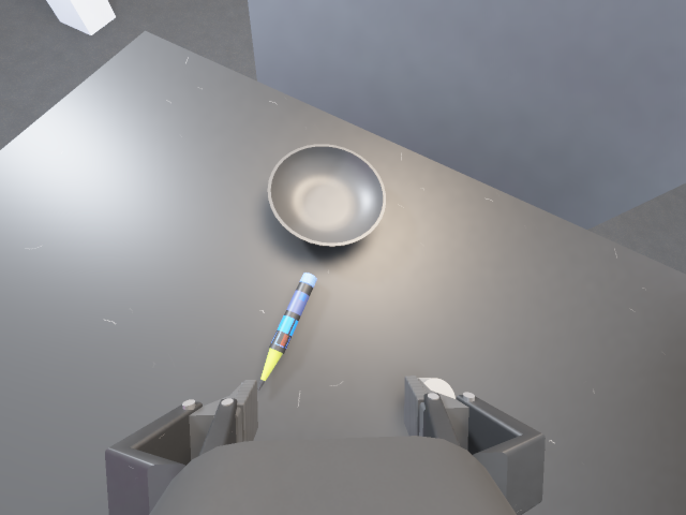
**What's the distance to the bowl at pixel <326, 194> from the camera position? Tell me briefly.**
Depth: 315 mm.

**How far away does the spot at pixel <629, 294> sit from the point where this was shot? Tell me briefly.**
338 mm, roughly.

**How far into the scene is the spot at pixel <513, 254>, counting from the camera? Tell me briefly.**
I'd say 332 mm.

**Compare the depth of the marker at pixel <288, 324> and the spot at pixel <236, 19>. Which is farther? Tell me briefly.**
The spot at pixel <236, 19> is farther.

